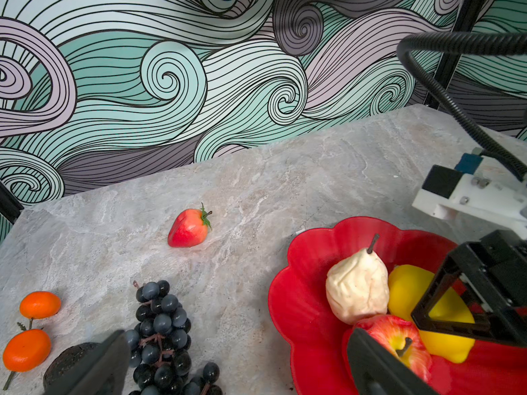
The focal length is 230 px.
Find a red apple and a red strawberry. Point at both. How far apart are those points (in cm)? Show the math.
Red apple: at (394, 332), depth ≈ 20.3 cm
Red strawberry: at (189, 229), depth ≈ 36.3 cm
Offset across the image ≈ 22.9 cm
Depth offset = 36.3 - 20.3 = 16.0 cm
Straight-line distance = sqrt(offset across the image^2 + depth offset^2) = sqrt(22.9^2 + 16.0^2) = 27.9 cm
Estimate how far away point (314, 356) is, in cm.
23.1
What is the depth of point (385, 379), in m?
0.071
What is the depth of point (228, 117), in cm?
57.5
